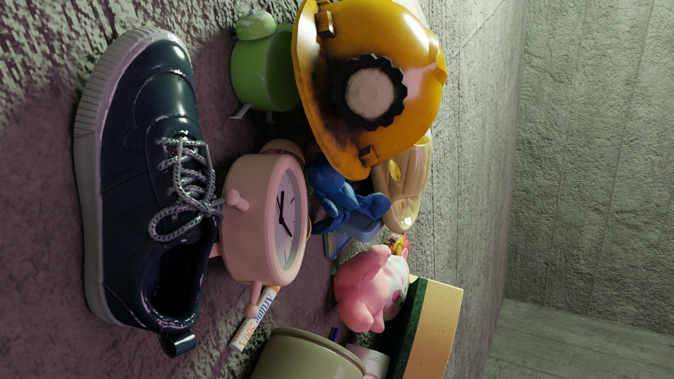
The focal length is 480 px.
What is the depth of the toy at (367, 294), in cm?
80.0
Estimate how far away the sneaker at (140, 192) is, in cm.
35.3
